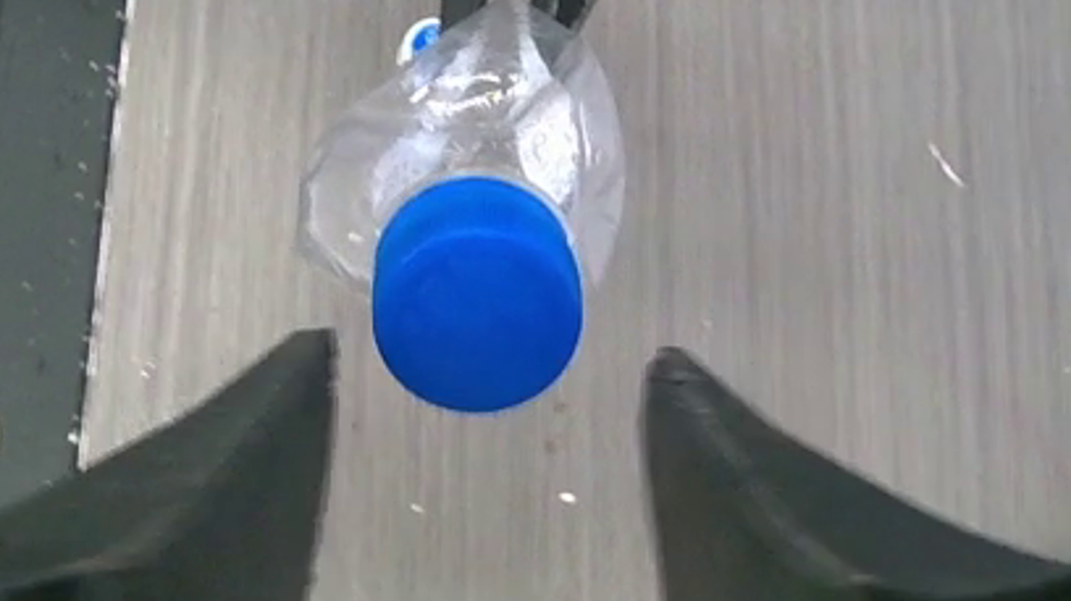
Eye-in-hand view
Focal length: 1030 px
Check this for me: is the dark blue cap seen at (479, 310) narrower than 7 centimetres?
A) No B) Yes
B
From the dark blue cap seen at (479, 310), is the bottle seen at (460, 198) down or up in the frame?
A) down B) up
B
